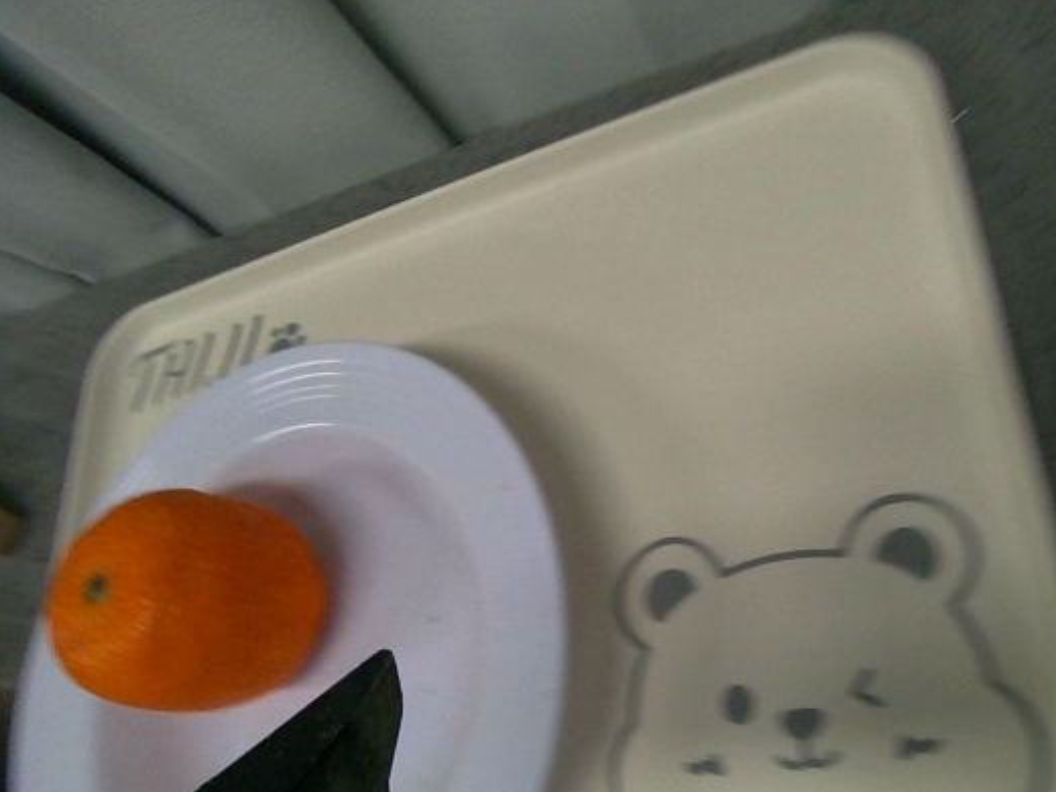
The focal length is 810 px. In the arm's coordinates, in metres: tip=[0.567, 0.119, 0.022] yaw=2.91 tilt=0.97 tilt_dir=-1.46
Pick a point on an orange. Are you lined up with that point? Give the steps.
Orange: at (190, 597)
Where the gripper would land, going straight down: (898, 738)
Offset right in the image ≈ -0.183 m
Offset up in the image ≈ 0.037 m
Image right, in the arm's axes = (cos(yaw), sin(yaw)) = (cos(2.91), sin(2.91)) = (-0.973, 0.230)
Image up, in the arm's axes = (-sin(yaw), cos(yaw)) = (-0.230, -0.973)
Move = offset right * image right + offset up * image up = -0.183 * (-0.973, 0.230) + 0.037 * (-0.230, -0.973) = (0.170, -0.078) m
Target = tip + move = (0.567, 0.119) + (0.170, -0.078) = (0.737, 0.041) m
Distance to move = sqrt(0.170^2 + (-0.078)^2) = 0.187 m
Lined up (within 0.02 m)? 0.187 >= 0.02, so no
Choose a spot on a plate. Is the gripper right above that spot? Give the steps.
Plate: at (412, 491)
Where the gripper would land, going straight down: (898, 738)
Offset right in the image ≈ -0.154 m
Offset up in the image ≈ 0.084 m
Image right, in the arm's axes = (cos(yaw), sin(yaw)) = (cos(2.91), sin(2.91)) = (-0.973, 0.230)
Image up, in the arm's axes = (-sin(yaw), cos(yaw)) = (-0.230, -0.973)
Move = offset right * image right + offset up * image up = -0.154 * (-0.973, 0.230) + 0.084 * (-0.230, -0.973) = (0.131, -0.117) m
Target = tip + move = (0.567, 0.119) + (0.131, -0.117) = (0.698, 0.002) m
Distance to move = sqrt(0.131^2 + (-0.117)^2) = 0.176 m
Lined up (within 0.02 m)? 0.176 >= 0.02, so no
